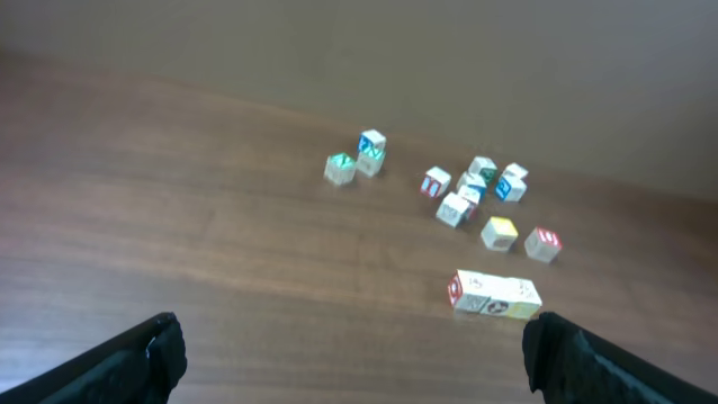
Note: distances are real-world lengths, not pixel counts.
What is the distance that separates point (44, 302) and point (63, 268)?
0.109 ft

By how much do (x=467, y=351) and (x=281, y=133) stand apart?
0.399 metres

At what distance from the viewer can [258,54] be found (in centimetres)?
57.6

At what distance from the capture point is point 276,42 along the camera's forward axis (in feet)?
1.858

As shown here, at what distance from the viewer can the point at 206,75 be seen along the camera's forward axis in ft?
1.949

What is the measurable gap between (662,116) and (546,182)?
0.785ft

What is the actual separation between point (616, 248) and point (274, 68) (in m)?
0.605

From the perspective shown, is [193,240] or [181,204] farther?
[181,204]

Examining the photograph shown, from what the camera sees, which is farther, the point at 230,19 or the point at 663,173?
the point at 663,173

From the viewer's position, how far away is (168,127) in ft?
1.647

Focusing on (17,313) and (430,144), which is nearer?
(17,313)

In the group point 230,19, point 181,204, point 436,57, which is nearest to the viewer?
point 181,204

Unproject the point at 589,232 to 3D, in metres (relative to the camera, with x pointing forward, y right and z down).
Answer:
(0.568, 0.361, 0.048)

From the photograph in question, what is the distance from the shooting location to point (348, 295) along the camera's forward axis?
0.360 meters

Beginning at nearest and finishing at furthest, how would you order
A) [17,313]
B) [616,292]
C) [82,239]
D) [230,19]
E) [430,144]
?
[17,313], [82,239], [616,292], [230,19], [430,144]

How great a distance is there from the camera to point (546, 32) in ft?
1.842

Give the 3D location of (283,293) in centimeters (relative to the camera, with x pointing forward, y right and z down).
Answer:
(34.2, -7.1, 8.5)

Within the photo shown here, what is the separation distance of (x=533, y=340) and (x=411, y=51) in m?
0.557

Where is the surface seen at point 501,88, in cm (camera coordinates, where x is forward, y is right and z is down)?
(61.8, 24.1, -19.3)

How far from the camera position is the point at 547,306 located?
1.371ft

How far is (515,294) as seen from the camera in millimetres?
376

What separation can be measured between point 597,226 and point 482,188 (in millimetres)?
220

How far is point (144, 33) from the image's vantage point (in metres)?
0.552
